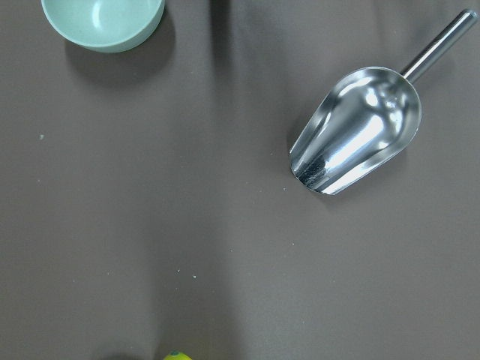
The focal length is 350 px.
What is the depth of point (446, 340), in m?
0.376
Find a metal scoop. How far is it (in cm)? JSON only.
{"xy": [356, 127], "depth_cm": 37.3}
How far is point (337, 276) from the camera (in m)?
0.387
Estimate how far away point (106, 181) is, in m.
0.407
